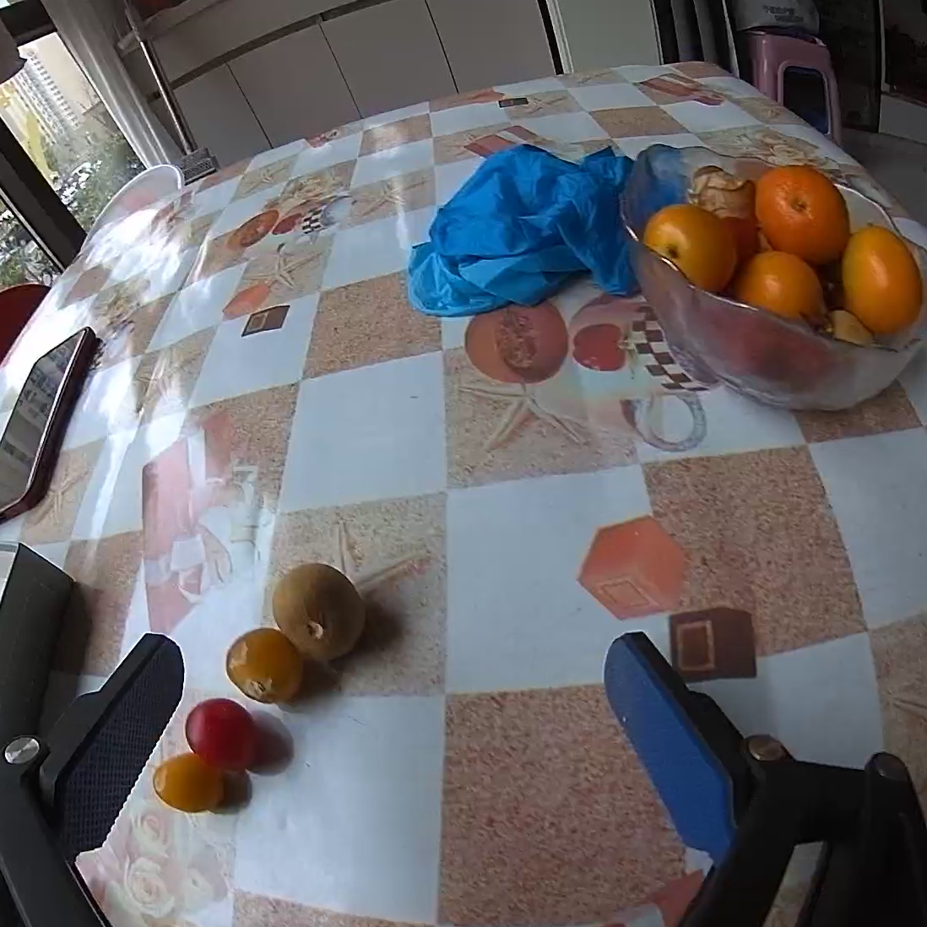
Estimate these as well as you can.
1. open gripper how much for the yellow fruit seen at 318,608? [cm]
I'd estimate 2.8 cm.
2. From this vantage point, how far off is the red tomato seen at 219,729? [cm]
The depth is 13.2 cm.
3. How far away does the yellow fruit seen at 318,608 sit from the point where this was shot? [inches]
I'd estimate 5.5 in.
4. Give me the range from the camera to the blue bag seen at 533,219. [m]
The camera is 0.180 m from the blue bag seen at 533,219.
